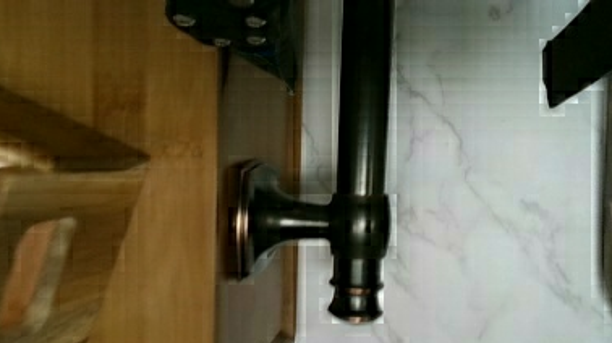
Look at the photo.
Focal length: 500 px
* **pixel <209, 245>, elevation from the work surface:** 12.6 cm
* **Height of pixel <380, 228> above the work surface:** 8.2 cm
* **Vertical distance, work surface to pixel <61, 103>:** 12.6 cm
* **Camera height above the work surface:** 28.9 cm
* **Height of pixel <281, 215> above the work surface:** 8.9 cm
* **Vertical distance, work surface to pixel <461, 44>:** 0.0 cm
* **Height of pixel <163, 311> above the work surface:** 12.6 cm
